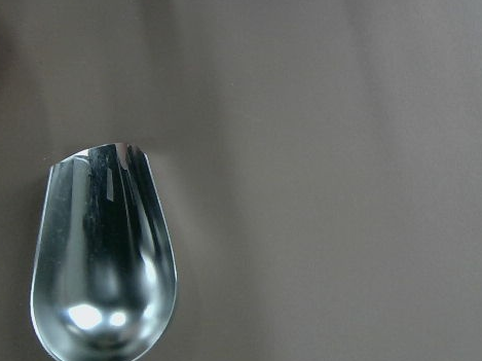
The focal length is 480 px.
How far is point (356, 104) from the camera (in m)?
0.354
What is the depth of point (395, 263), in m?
0.345
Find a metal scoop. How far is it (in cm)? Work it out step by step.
Location: (104, 281)
Edge pixels: (36, 254), (172, 254)
Apparent size = 172 - 36 = 136 px
Physical size ≈ 9.3 cm
Depth = focal length · physical size / apparent size = 480 · 9.3 / 136 = 32.8 cm
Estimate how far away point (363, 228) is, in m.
0.348
